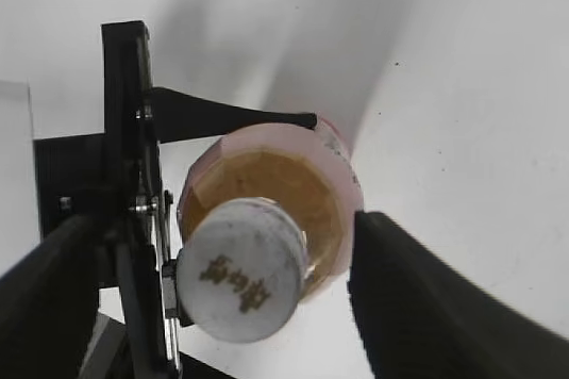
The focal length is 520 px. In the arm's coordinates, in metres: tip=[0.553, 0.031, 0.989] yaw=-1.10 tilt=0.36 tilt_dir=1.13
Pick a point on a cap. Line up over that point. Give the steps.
Cap: pixel (244, 270)
Where the gripper would land: (226, 252)
Gap right in the image ≈ 0.006 m
Gap up in the image ≈ -0.002 m
Image right, in the arm's axes = (cos(yaw), sin(yaw)) = (cos(-1.10), sin(-1.10)) = (0.454, -0.891)
Image up, in the arm's axes = (-sin(yaw), cos(yaw)) = (0.891, 0.454)
Move = gap right × image right + gap up × image up = 0.006 × (0.454, -0.891) + (-0.002) × (0.891, 0.454) = (0.001, -0.006) m
Goal = tip + move = (0.553, 0.031) + (0.001, -0.006) = (0.554, 0.025) m
Distance to move = √(0.001² + (-0.006)²) = 0.006 m
Already lined up (within 0.02 m)? 0.006 < 0.02, so yes
